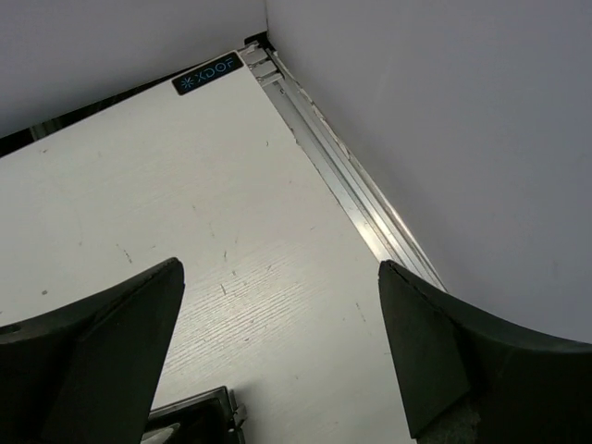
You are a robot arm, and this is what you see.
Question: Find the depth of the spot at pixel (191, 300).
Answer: 45.6 cm

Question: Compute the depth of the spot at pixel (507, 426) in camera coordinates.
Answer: 6.4 cm

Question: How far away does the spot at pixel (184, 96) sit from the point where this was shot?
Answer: 54.7 cm

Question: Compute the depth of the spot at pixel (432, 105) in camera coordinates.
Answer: 34.4 cm

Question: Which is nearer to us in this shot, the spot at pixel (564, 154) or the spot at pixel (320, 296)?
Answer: the spot at pixel (564, 154)

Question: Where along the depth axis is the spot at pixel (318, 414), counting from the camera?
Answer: 41.4 cm

